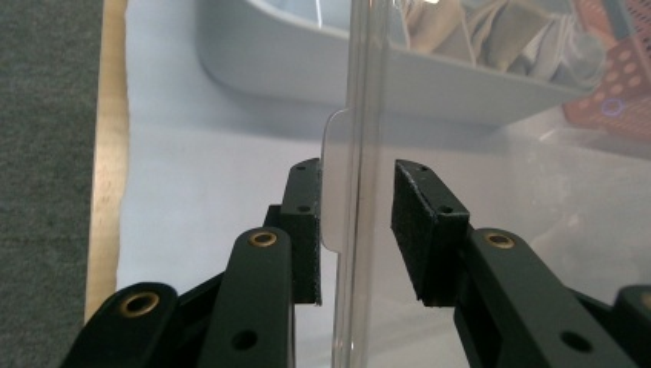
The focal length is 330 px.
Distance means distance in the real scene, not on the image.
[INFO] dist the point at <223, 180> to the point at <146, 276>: 6 centimeters
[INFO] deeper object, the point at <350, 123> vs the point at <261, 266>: the point at <350, 123>
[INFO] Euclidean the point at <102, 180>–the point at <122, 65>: 7 centimeters
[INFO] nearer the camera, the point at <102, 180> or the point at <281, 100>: the point at <102, 180>
